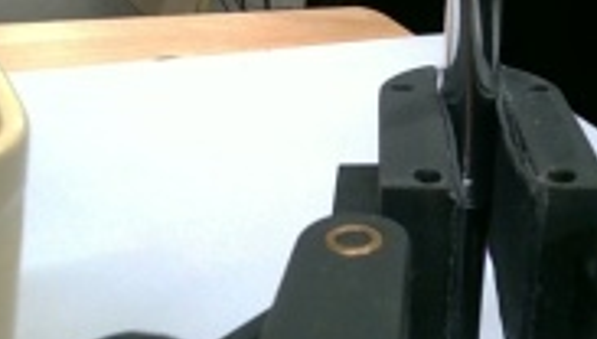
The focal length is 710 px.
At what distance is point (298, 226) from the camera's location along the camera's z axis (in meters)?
0.344

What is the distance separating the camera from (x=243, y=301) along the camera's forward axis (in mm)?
297

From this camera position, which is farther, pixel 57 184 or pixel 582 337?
pixel 57 184

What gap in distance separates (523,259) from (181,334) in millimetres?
214

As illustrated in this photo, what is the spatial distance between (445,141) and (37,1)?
190.2 centimetres

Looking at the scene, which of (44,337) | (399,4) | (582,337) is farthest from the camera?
(399,4)

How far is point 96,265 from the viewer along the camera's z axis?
298 millimetres

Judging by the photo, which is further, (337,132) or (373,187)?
(337,132)

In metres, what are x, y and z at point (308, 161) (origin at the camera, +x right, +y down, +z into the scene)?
(0.007, -0.005, 0.390)

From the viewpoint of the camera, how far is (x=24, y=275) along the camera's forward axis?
286 millimetres

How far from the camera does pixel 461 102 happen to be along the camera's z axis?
9.3 cm

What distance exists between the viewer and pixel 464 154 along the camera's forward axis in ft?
0.310

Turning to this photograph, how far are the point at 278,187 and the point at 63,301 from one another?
0.122 meters

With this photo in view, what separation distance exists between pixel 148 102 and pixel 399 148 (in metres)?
0.332

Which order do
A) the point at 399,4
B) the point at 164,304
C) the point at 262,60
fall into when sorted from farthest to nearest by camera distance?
the point at 399,4 → the point at 262,60 → the point at 164,304

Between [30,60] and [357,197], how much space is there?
0.399m

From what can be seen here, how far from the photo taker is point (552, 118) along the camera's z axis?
88 mm

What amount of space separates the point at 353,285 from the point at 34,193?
28.3cm

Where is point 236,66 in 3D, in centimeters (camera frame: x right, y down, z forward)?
(-3.9, -6.7, 46.1)

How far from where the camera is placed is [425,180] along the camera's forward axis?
8.3 cm

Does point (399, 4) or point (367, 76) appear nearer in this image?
point (367, 76)

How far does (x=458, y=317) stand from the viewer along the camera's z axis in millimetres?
94

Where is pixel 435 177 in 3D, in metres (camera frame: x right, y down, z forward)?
(0.016, 0.001, 0.083)
